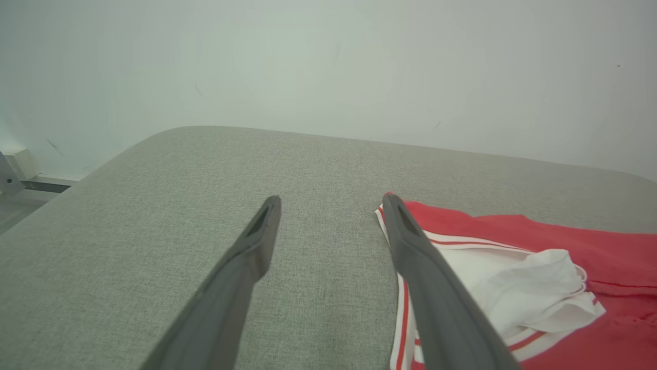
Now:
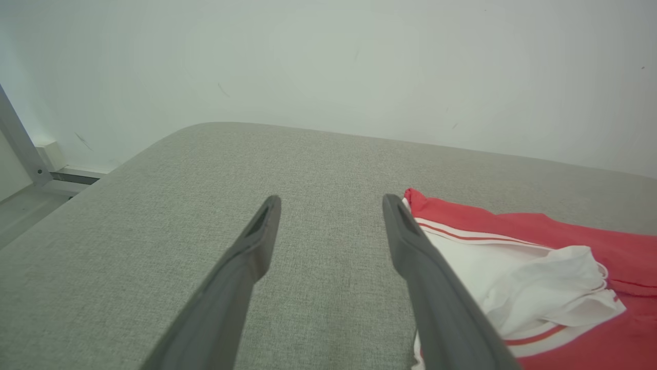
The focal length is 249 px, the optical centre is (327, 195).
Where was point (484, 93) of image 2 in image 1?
[464, 93]
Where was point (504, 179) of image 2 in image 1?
[484, 179]
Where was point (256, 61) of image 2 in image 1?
[234, 62]
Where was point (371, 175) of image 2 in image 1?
[351, 179]
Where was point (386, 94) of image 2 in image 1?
[367, 95]
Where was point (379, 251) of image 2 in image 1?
[357, 259]
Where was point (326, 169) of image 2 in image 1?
[304, 173]
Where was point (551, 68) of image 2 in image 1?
[529, 67]
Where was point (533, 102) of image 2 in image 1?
[512, 101]
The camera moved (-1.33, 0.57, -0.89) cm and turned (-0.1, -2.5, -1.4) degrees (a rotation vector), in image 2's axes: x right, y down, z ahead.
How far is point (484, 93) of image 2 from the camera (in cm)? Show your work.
Match in image 1: (464, 93)
Lens distortion: small
Corrected for the turn = (464, 93) rotated by (0.1, 2.5, 1.4) degrees = (481, 93)
Parallax in x = 481 - 484 = -3 px, too small to triangulate
Estimated depth ~ 55.9 cm
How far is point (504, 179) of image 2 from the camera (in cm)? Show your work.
Match in image 1: (484, 179)
Lens distortion: small
Corrected for the turn = (484, 179) rotated by (0.1, 2.5, 1.4) degrees = (500, 182)
Parallax in x = 500 - 504 = -4 px, too small to triangulate
Estimated depth ~ 35.1 cm
